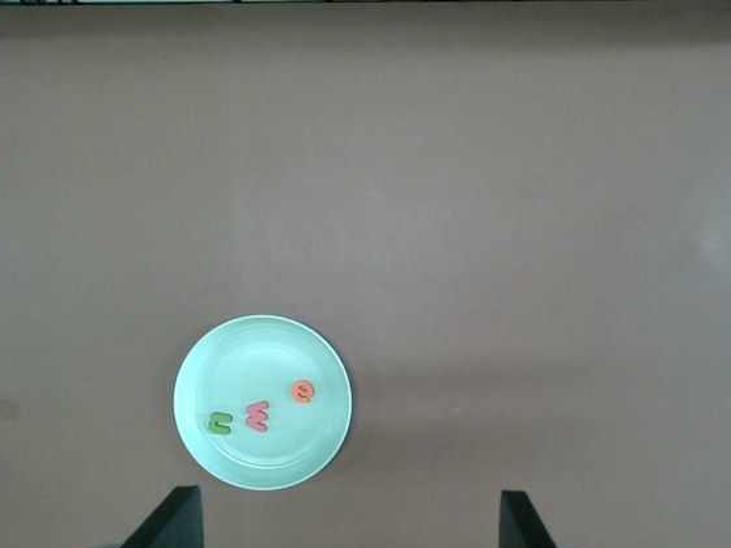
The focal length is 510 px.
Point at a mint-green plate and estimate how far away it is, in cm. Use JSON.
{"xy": [259, 428], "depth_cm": 58.3}
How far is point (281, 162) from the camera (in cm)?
57.8
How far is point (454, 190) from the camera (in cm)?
58.2
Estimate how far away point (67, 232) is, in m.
0.579
